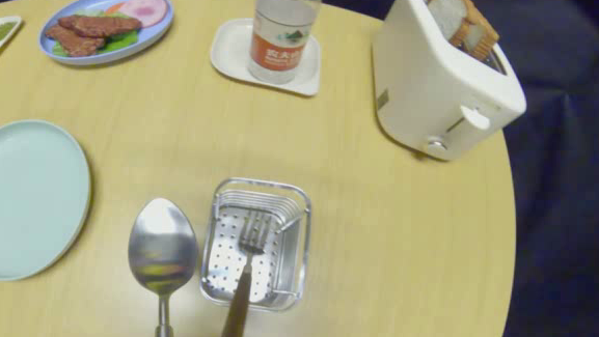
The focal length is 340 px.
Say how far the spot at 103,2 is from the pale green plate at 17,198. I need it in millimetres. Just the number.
406

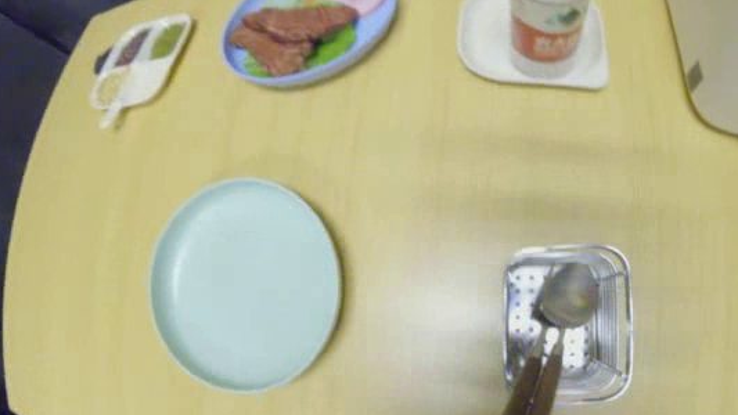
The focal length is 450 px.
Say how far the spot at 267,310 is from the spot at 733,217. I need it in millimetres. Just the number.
419

